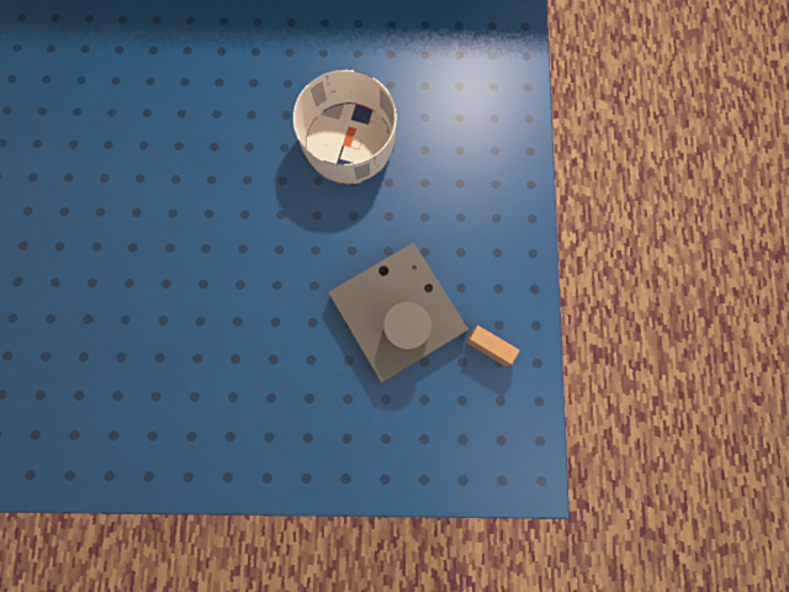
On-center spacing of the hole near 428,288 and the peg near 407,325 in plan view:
5 centimetres
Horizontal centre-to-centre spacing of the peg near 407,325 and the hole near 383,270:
7 centimetres
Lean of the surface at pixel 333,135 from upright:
90 deg
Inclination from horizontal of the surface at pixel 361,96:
84 deg
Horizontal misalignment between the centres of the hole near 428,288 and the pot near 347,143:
20 centimetres
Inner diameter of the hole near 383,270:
1 centimetre
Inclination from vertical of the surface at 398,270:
90 deg
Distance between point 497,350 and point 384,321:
12 centimetres
